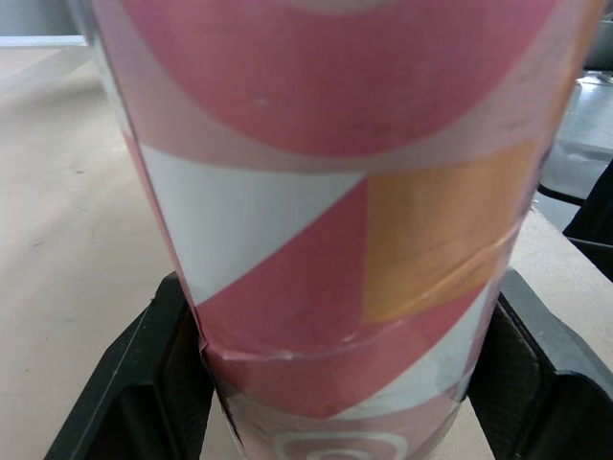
depth from camera for pixel <407, 425>
(in mm) Return JSON. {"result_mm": 64}
How far is pixel <262, 444> from me, looking through this camera, in mm? Return JSON. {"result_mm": 71}
Any idea how far pixel <34, 167> is from pixel <517, 438>, in mm? Return JSON. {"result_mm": 270}
So which is further, pixel <517, 438> or pixel <34, 167>? Return JSON. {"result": "pixel <34, 167>"}
please estimate depth for pixel <62, 266>
(in mm) Return JSON. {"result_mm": 155}
what's the real distance pixel <262, 444> to pixel <62, 266>
(in mm) Return JSON. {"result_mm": 128}
If you measured straight from pixel <398, 402> to pixel <407, 425> with a ruler, what would you get, in mm? Return JSON. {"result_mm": 7}
How far does the camera sit from pixel <338, 431>, in mm? Return JSON. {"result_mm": 63}
